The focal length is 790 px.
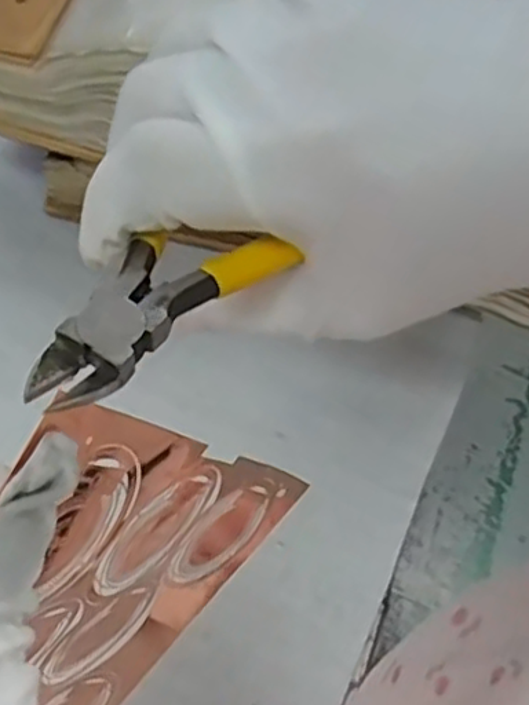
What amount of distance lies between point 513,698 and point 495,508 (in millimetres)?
1239

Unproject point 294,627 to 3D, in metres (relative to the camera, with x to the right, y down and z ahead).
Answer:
(0.018, 0.173, 0.486)

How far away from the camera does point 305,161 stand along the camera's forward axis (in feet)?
0.557

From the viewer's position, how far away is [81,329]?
17.3 centimetres

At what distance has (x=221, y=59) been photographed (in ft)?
0.591

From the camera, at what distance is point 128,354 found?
0.170 metres

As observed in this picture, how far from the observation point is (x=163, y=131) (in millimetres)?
175

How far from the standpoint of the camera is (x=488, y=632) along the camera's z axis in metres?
0.275

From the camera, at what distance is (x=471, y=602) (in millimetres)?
290

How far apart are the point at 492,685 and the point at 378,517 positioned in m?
0.295

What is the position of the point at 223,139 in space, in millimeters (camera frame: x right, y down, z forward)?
(-9, -43, 170)

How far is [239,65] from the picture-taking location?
0.178 metres

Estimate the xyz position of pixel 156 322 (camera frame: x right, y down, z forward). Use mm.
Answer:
(-24, -6, 176)

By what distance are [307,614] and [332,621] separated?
0.052 feet

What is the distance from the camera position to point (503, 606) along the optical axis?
0.279 metres
